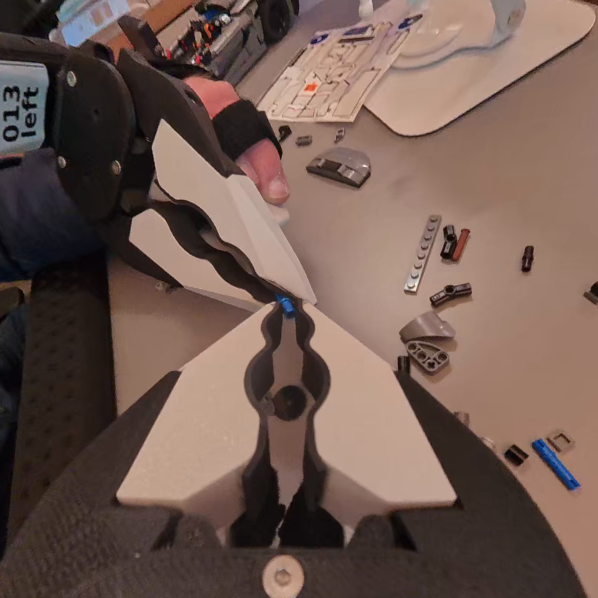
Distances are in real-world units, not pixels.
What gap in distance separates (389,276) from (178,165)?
0.157 metres

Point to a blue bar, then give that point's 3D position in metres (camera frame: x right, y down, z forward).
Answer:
[555, 464], at (0.120, 0.078, 0.159)

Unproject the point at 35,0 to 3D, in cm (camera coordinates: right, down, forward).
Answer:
(-104.8, -116.2, 148.1)

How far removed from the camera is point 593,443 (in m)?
0.163

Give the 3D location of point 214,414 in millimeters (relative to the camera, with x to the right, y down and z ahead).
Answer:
(-20, 27, 77)

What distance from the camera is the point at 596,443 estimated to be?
162 mm

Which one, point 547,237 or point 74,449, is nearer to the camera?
point 547,237

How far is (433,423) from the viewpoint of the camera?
78 mm

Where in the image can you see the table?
[366,237]

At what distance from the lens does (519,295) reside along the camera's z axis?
0.214 metres

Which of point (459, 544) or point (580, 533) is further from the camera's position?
point (580, 533)

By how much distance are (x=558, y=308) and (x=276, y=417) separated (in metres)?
0.180

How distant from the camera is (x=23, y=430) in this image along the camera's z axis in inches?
11.14

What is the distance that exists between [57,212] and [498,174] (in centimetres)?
37.9

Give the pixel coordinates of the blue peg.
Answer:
(286, 304)

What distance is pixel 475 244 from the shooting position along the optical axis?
0.243 metres

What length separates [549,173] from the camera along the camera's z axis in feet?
0.825

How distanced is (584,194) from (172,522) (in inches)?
11.30

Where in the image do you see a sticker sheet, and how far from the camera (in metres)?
(335, 76), 0.407 metres

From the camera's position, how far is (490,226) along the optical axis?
9.69 inches

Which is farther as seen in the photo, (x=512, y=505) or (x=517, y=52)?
(x=517, y=52)
